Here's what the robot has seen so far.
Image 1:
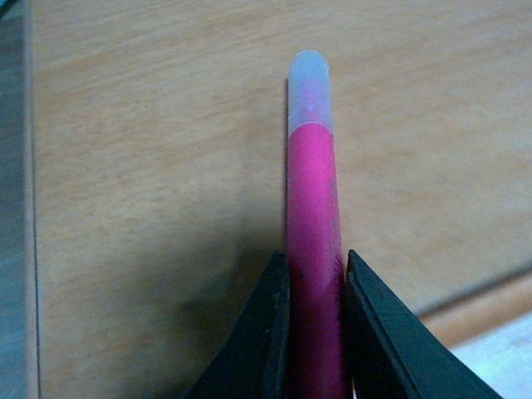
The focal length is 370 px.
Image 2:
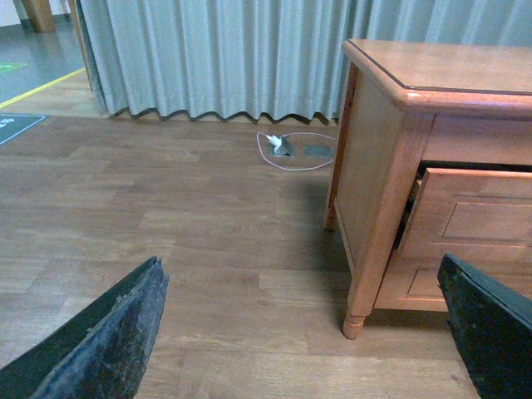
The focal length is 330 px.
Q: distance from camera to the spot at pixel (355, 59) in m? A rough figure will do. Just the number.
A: 0.60
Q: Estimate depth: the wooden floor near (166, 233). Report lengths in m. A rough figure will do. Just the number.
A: 0.98
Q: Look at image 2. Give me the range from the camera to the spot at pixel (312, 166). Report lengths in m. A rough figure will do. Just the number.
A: 1.36
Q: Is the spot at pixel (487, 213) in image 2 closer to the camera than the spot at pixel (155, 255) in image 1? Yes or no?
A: No.
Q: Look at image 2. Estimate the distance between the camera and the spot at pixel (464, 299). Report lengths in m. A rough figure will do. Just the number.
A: 0.09
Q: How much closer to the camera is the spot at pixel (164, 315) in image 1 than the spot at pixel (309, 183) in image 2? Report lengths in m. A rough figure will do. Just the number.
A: 1.13
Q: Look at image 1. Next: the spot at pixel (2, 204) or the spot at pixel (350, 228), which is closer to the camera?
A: spot at pixel (350, 228)
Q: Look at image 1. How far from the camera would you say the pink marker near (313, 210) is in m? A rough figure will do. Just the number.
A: 0.10
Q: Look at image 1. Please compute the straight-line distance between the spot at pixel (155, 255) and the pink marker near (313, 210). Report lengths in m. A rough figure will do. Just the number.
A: 0.06
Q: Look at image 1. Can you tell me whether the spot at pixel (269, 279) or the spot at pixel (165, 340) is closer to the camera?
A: spot at pixel (269, 279)
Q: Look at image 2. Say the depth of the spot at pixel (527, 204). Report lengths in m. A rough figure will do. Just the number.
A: 0.47
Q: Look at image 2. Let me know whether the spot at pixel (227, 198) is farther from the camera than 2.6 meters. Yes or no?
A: No.
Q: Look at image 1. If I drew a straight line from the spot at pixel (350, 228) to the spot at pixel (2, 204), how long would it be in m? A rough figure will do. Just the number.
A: 0.89
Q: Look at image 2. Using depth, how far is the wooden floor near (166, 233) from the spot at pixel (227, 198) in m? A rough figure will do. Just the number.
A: 0.25
